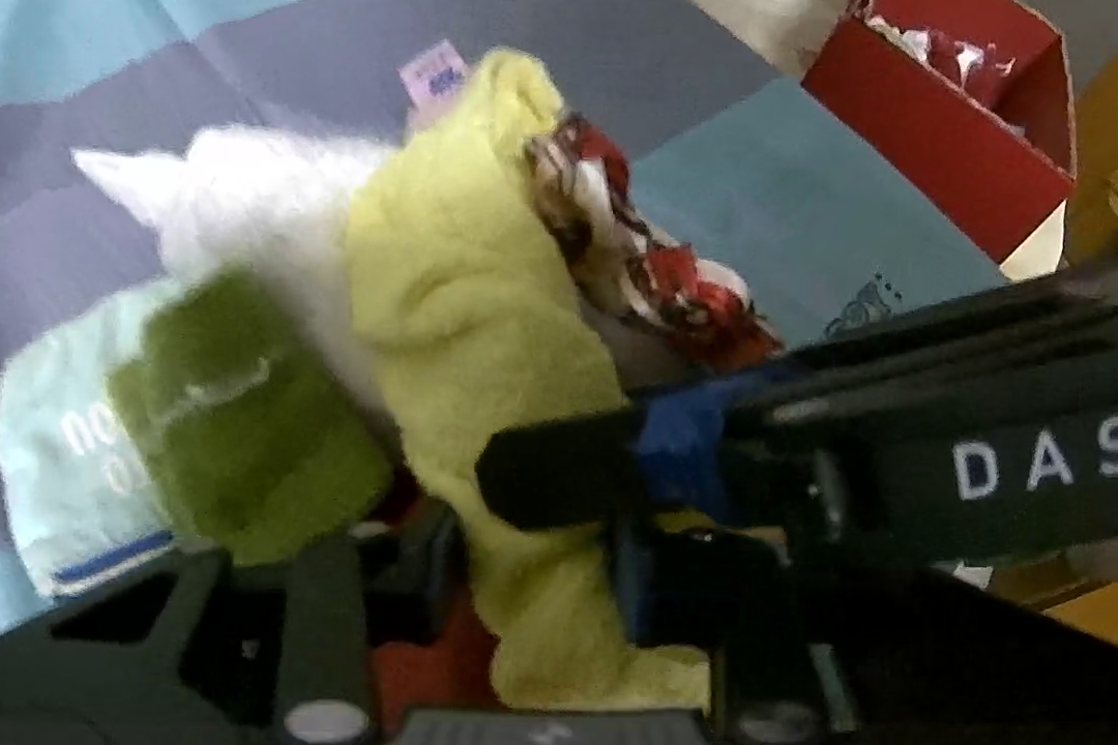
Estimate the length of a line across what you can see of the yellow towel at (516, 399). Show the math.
Physical span: about 4.2 cm
Endpoints: (401, 429), (615, 374)
Span in the image = sqrt((615 - 401)^2 + (429 - 374)^2) = 221 px
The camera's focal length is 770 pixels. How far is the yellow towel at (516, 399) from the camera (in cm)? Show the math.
Distance = focal length * physical span / span in the image = 770 * 4.2 / 221 = 14.6 cm
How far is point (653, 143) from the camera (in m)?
0.330
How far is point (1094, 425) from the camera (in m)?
0.061
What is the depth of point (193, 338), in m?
0.166
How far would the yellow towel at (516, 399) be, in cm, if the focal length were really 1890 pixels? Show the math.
Distance = focal length * physical span / span in the image = 1890 * 4.2 / 221 = 35.9 cm
